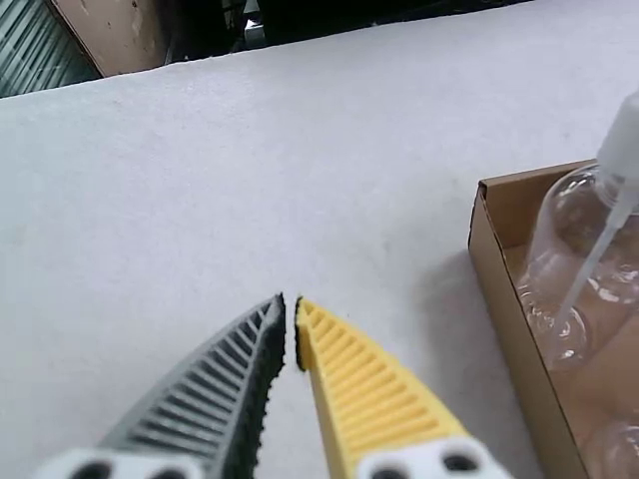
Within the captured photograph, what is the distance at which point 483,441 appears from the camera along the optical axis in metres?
0.19

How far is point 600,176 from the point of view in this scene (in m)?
0.12

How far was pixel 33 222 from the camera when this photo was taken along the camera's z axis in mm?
310

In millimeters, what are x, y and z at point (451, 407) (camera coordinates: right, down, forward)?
(57, 73, 197)

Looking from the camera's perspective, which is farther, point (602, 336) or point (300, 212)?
point (300, 212)

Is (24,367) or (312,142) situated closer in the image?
(24,367)

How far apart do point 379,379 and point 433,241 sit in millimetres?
163

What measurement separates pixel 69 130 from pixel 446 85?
0.995 feet

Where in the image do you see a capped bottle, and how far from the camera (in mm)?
(589, 260), 135 mm

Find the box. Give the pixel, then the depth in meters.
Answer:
[510,299], 0.179 meters

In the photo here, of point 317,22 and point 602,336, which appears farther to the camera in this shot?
point 317,22

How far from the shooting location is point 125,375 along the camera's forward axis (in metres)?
0.23

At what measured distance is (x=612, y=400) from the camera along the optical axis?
18.7 cm

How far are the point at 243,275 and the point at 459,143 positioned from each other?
165 mm

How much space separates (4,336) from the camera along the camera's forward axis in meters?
0.26

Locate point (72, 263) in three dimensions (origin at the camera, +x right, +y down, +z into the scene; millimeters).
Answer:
(-154, 14, 281)

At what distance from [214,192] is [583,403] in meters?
0.24

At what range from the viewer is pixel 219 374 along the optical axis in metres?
0.10

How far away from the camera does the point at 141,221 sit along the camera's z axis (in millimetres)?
296
